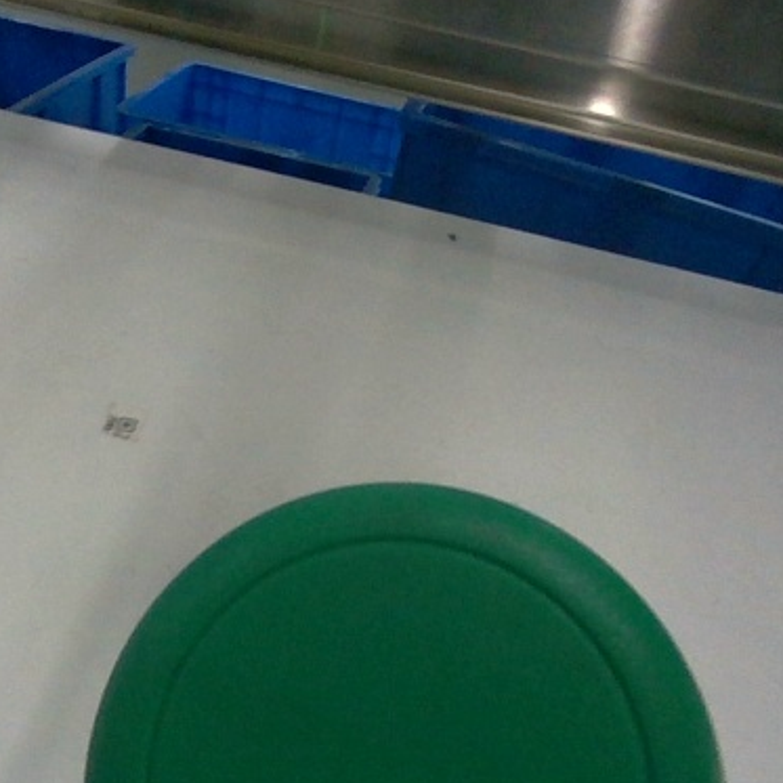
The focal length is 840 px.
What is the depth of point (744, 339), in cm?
47.8
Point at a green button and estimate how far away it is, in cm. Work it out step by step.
Position in the image: (406, 742)
Opposite edges: (91, 739), (714, 739)
Size in pixels = 714 - 91 = 623 px
Real size: about 4.8 cm
Distance from the camera = focal length * real size / size in pixels = 840 * 4.8 / 623 = 6.5 cm
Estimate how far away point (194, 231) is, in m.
0.475
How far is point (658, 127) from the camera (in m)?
0.425
